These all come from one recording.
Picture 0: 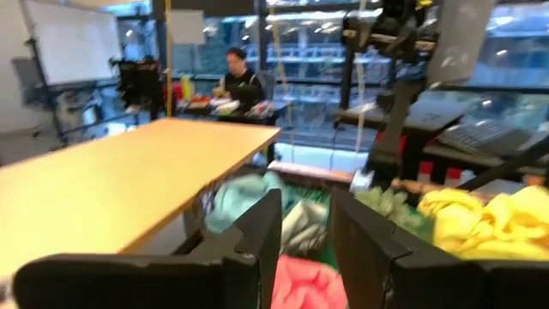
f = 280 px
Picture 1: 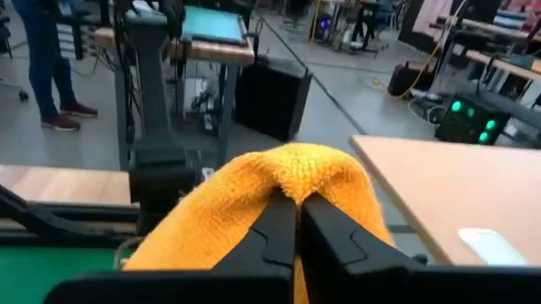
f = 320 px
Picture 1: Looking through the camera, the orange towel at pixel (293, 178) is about 10 cm away.
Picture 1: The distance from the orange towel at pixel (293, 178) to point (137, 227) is 43 cm.
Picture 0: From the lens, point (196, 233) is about 66 cm away.
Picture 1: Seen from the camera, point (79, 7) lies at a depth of 170 cm.
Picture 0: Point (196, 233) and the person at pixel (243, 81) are 233 cm apart.
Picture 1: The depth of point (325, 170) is 10 cm.
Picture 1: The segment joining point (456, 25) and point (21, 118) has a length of 411 cm.
